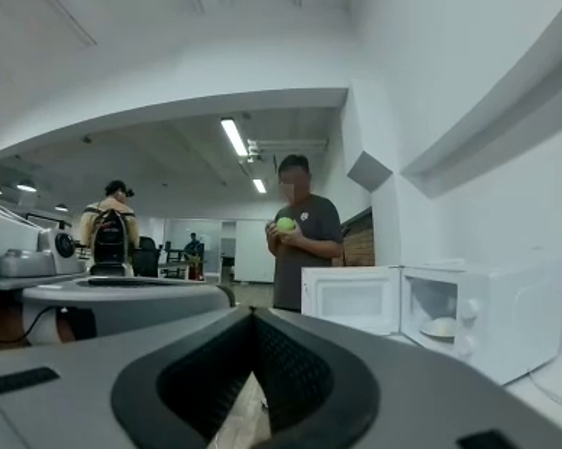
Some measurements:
**How far does the camera sit from point column 193, row 25?
a: 0.8 ft b: 4.9 ft c: 1.4 ft d: 2.6 ft**
b

**what is distance of point column 183, row 39 to the camera
a: 8.6 ft b: 4.8 ft**
b

**What depth does the camera see point column 164, row 78 at?
a: 4.6 ft b: 2.3 ft**
a

**Kindly provide the distance between point column 386, row 242 and point column 148, row 245.
a: 8.5 ft b: 13.8 ft**
a

**When you look at this photo, can you tell me which of the two, point column 386, row 242 or point column 148, row 245, is positioned farther away from the camera that took it?
a: point column 148, row 245 b: point column 386, row 242**
a

**Camera-to-point column 262, row 52 range?
a: 0.5 ft b: 4.6 ft c: 2.2 ft d: 1.1 ft**
b

**what depth is point column 264, row 155 at
a: 13.0 ft b: 6.2 ft**
a

